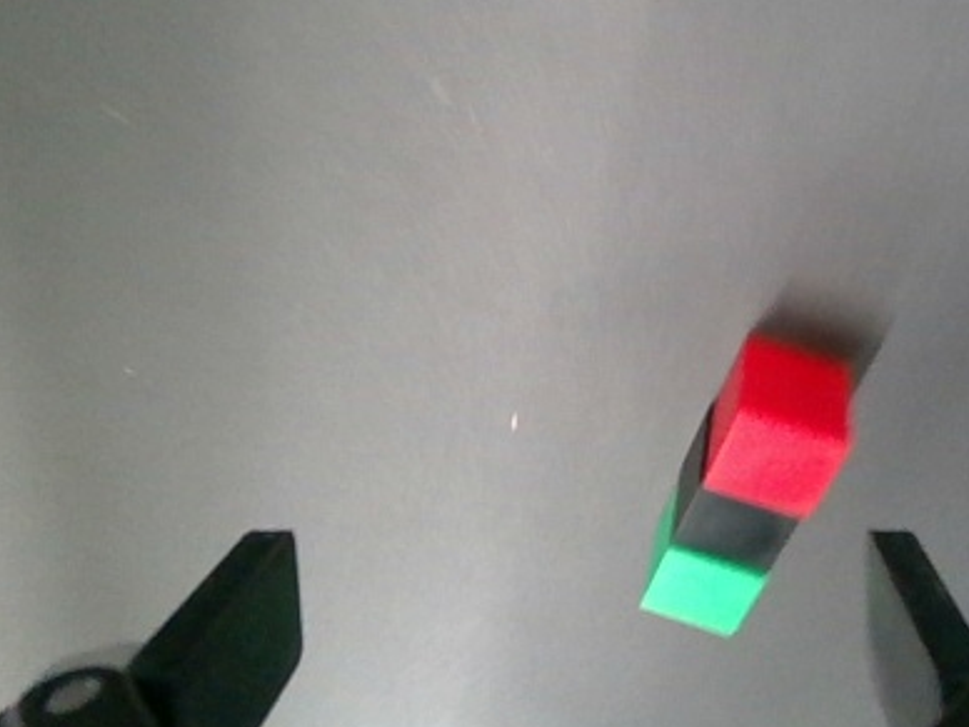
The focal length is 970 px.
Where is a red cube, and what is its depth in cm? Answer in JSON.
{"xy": [782, 410], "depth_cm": 28.5}
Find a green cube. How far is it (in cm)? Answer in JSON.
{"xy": [700, 590], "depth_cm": 33.3}
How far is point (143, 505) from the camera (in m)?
0.41
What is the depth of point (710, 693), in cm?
42.1
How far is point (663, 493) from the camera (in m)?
0.36
